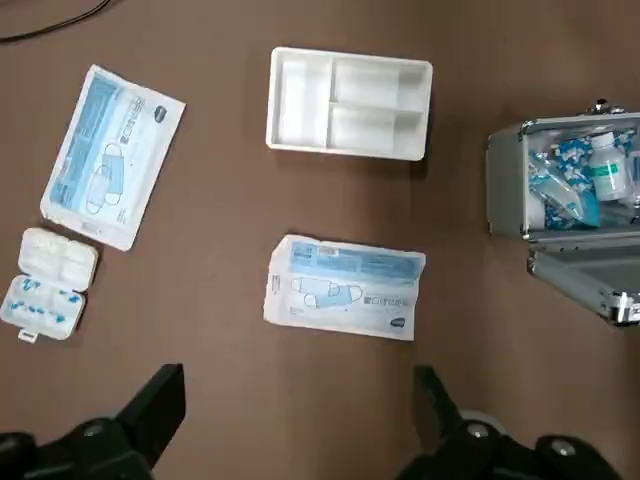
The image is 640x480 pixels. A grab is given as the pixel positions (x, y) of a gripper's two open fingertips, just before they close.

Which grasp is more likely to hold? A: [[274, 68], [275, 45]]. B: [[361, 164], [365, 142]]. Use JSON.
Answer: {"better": "B", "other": "finger_hits_object"}

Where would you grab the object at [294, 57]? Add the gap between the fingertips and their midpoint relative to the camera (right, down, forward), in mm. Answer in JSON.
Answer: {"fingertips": [[350, 75], [352, 52]], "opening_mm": 33, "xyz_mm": [45, -274, 584]}

